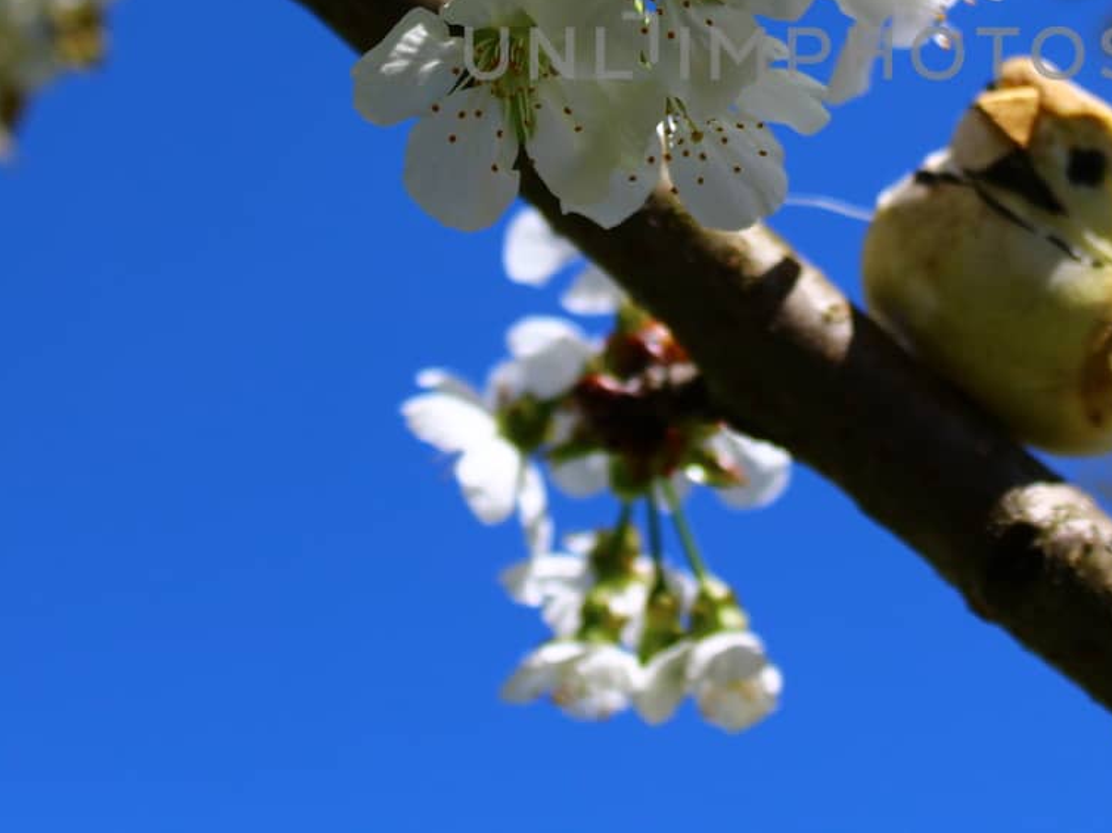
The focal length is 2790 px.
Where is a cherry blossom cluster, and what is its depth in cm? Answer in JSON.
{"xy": [631, 462], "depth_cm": 35.7}
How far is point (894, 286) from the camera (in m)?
0.33
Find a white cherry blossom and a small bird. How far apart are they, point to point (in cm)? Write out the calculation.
White cherry blossom: at (515, 96), depth ≈ 27.7 cm
Small bird: at (1040, 270), depth ≈ 32.5 cm
Difference in the image plane ≈ 6.0 cm
Depth difference = 32.5 - 27.7 = 4.8 cm
Total distance = √(difference in the image plane² + depth difference²) = √(6.0² + 4.8²) = 7.7 cm
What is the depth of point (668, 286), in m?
0.32
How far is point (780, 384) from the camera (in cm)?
31.8
